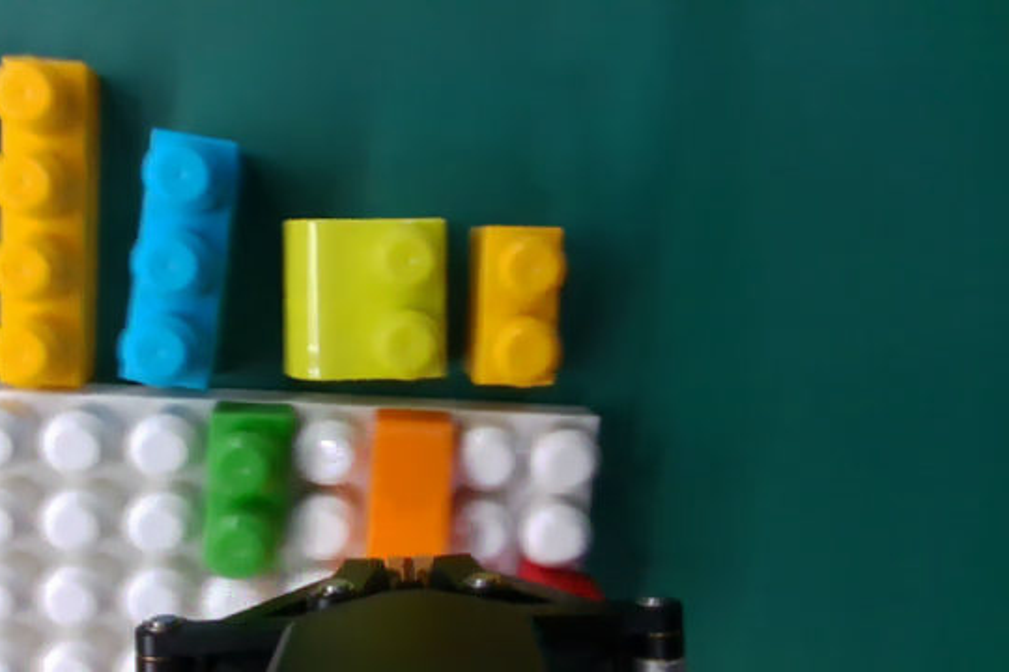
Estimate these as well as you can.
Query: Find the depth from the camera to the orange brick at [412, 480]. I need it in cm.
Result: Estimated at 32.9 cm.
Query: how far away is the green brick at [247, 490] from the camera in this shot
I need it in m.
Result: Its depth is about 0.315 m.
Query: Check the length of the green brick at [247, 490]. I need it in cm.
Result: 6.6 cm, roughly.
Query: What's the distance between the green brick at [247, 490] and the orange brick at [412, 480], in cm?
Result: roughly 6.3 cm
